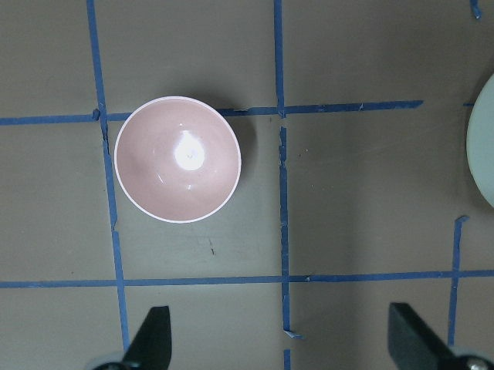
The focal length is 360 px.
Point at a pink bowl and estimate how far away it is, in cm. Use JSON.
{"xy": [177, 150], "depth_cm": 47.9}
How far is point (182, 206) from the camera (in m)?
0.46
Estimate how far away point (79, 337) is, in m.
0.54
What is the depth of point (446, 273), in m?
0.50
